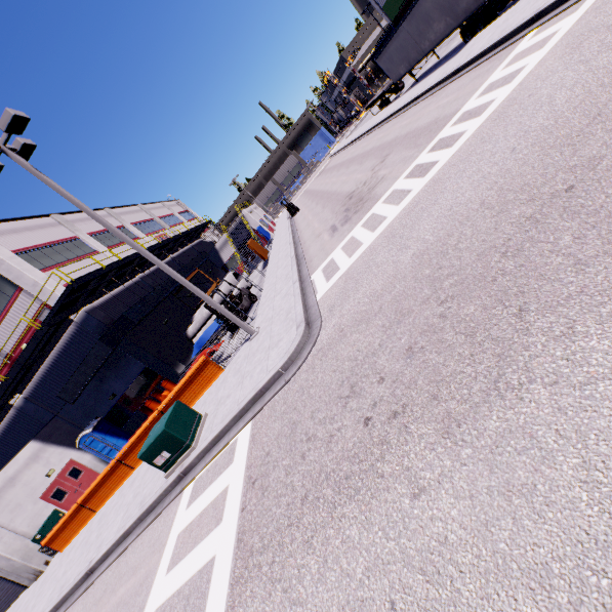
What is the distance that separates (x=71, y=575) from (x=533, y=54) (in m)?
21.8

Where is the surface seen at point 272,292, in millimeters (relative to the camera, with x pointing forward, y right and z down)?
(15814, -1625, -630)

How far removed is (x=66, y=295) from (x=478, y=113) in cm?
1929

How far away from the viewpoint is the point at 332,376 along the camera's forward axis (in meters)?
6.26

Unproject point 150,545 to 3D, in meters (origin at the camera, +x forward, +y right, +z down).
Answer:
(8.08, -3.86, 5.95)

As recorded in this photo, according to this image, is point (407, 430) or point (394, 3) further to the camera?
point (394, 3)

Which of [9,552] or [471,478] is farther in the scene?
[9,552]

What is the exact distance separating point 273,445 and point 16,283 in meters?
21.1

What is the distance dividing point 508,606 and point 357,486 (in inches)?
76.2

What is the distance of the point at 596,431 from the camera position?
2.47 m

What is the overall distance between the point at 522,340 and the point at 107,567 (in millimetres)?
12503

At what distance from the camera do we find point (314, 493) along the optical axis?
14.9ft

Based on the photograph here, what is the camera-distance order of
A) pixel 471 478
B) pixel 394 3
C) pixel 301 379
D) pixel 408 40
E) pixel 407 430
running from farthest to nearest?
pixel 394 3
pixel 408 40
pixel 301 379
pixel 407 430
pixel 471 478

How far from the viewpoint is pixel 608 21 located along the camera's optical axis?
670 cm

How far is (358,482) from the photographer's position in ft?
13.2

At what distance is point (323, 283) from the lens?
35.6 ft

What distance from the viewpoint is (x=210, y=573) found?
526 cm

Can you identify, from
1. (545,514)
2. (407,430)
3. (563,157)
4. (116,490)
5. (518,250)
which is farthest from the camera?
(116,490)

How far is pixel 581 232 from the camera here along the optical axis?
3.78m

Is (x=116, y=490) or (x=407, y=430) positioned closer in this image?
(x=407, y=430)

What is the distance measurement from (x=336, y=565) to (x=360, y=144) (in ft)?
110

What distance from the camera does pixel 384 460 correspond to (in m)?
3.91

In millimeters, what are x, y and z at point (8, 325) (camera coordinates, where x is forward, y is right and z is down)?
(20275, -18345, 1218)
